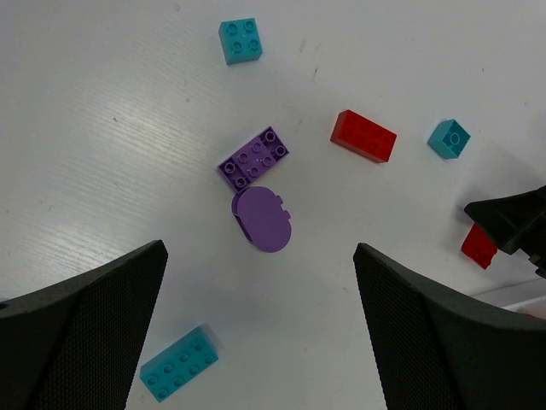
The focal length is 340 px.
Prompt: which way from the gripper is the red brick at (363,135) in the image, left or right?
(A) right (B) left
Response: (A) right

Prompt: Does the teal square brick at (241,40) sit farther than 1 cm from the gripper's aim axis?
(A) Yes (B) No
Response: (A) Yes

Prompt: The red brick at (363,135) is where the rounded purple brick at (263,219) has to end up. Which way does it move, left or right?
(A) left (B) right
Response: (B) right

